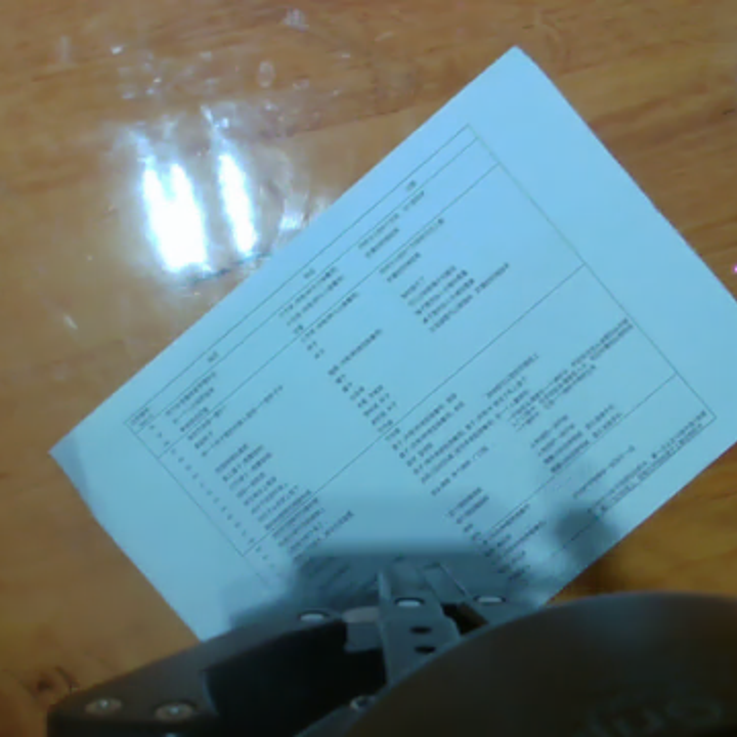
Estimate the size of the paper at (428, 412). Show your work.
True size ≈ 29.8 cm
Opposite edges: (186, 620), (659, 215)
Apparent size = √((659 − 186)² + (620 − 215)²) = 623 px
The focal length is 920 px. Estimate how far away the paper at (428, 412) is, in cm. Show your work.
Distance = focal length × true size ÷ apparent size = 920 × 29.8 ÷ 623 = 44.0 cm
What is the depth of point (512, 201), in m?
0.442
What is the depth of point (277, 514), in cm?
44.7
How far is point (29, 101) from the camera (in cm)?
44.0
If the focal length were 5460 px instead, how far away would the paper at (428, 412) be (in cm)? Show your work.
Distance = focal length × true size ÷ apparent size = 5460 × 29.8 ÷ 623 = 261.2 cm
